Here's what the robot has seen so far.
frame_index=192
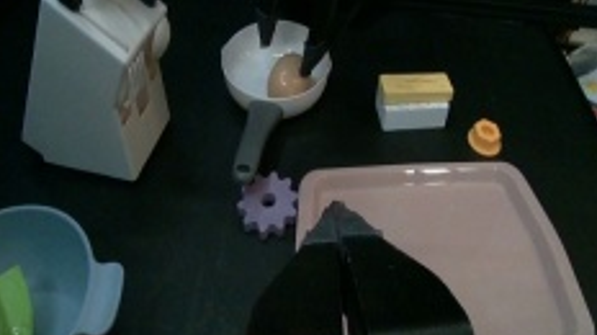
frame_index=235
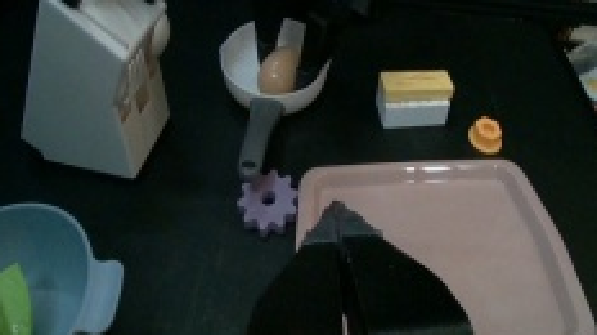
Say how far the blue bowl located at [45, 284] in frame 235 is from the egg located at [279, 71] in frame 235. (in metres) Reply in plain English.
Just about 0.227 m.
